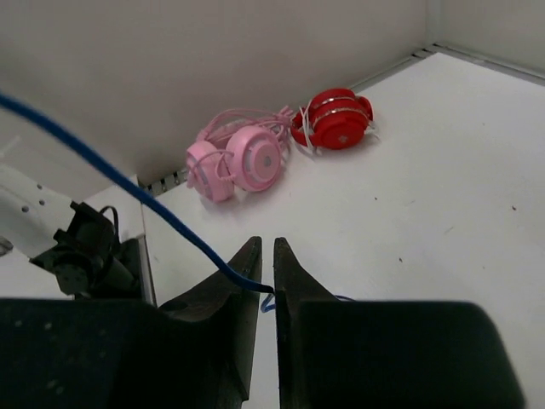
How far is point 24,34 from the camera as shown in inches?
19.60

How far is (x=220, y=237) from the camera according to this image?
52.0cm

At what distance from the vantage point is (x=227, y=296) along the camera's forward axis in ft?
0.268

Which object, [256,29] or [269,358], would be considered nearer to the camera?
[269,358]

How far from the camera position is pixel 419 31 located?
2.489 feet

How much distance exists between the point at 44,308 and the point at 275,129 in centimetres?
58.7

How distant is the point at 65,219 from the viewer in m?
0.387

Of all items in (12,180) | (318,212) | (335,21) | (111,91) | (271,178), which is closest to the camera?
(12,180)

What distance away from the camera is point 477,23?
660 millimetres

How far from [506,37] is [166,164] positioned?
0.711 metres

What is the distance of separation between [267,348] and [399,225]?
0.743 ft

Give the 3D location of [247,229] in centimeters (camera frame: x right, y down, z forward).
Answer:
(-5.0, 4.2, 51.3)

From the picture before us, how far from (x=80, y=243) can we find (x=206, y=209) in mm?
218

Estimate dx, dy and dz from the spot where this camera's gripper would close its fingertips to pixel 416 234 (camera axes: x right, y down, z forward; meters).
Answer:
(0.179, 0.022, 0.272)

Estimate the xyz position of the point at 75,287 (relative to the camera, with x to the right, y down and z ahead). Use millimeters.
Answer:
(-249, 104, 402)

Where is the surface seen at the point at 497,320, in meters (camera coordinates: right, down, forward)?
(0.216, 0.118, 0.327)

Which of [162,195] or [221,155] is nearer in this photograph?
[221,155]

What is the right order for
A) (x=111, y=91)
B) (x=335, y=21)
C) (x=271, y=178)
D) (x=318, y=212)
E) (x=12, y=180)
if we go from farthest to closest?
1. (x=335, y=21)
2. (x=111, y=91)
3. (x=271, y=178)
4. (x=318, y=212)
5. (x=12, y=180)

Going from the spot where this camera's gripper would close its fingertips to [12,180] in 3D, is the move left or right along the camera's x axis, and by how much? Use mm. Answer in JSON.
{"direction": "left", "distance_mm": 282}

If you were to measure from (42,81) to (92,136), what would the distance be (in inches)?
4.66

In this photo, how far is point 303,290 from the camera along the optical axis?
0.284 ft

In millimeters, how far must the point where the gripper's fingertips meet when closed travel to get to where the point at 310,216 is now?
349

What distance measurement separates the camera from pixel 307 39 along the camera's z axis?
673 mm

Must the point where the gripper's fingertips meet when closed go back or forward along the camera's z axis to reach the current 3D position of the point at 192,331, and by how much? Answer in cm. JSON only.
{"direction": "back", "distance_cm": 10.5}

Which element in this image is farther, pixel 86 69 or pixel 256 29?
pixel 256 29

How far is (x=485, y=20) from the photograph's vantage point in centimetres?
63.9

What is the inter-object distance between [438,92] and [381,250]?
368mm
